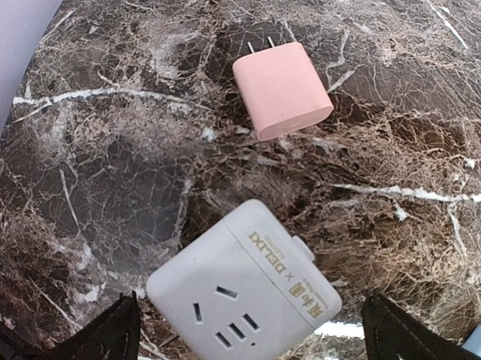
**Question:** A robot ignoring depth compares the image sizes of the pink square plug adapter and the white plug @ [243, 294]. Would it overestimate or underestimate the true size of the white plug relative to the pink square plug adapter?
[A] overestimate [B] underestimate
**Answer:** [A] overestimate

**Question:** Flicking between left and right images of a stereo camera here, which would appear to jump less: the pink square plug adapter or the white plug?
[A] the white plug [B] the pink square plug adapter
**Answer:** [B] the pink square plug adapter

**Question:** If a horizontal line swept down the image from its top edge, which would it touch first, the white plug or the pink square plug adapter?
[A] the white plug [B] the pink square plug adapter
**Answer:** [B] the pink square plug adapter

